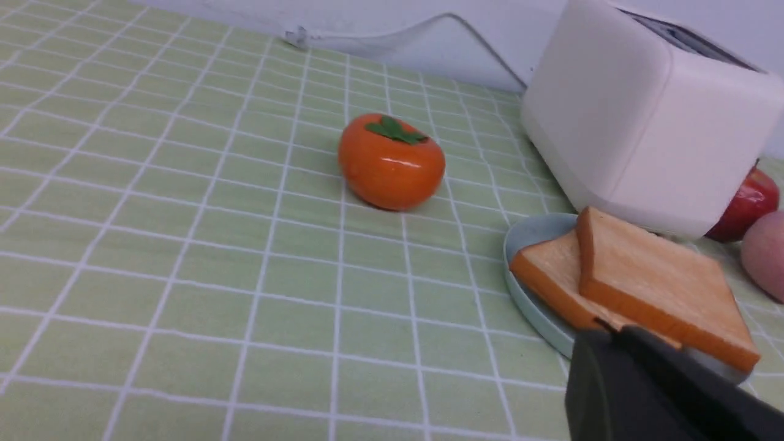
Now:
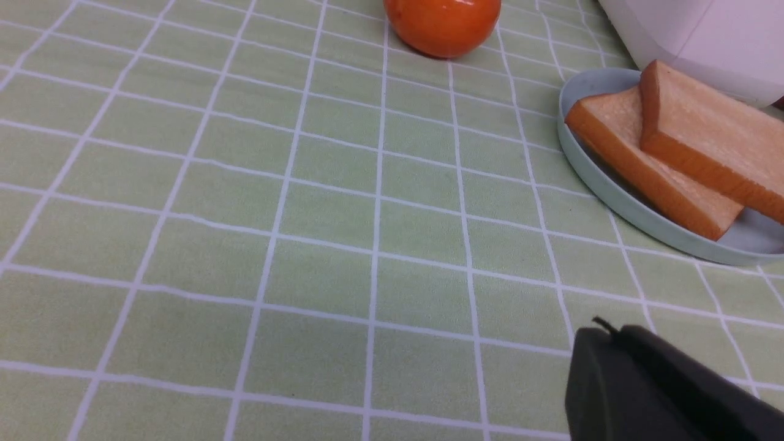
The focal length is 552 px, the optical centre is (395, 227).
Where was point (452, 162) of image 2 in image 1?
[407, 312]
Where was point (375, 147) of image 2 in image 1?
[333, 303]
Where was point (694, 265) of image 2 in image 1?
hidden
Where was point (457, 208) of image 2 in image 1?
[412, 361]
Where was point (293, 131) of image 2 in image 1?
[253, 293]
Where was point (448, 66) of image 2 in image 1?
[401, 217]
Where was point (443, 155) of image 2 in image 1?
[399, 307]
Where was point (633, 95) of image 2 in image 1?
[570, 239]
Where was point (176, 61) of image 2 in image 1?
[143, 231]
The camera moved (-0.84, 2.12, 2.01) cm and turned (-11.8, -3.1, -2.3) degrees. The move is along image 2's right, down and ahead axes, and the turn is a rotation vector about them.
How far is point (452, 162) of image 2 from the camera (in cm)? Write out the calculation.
In image 1: (407, 312)
Lens distortion: small
Without the rotation = (407, 312) rotated by (11.8, 3.1, 2.3) degrees = (436, 199)
Shift in y = 199 - 162 = 37 px
Pixels from centre = 199 - 227 = -28 px
Depth = (focal length * move down - pixels from centre * move ahead) / shift = (552 * 2.12 - (-28) * 2.01) / 37 = (1170.24 - (-56.28)) / 37 = 1226.52 / 37 = 33.1 cm
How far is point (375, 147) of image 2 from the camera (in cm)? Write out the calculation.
In image 1: (333, 303)
Lens distortion: small
Without the rotation = (333, 303) rotated by (11.8, 3.1, 2.3) degrees = (363, 187)
Shift in y = 187 - 147 = 40 px
Pixels from centre = 187 - 227 = -40 px
Depth = (focal length * move down - pixels from centre * move ahead) / shift = (552 * 2.12 - (-40) * 2.01) / 40 = (1170.24 - (-80.4)) / 40 = 1250.64 / 40 = 31.3 cm
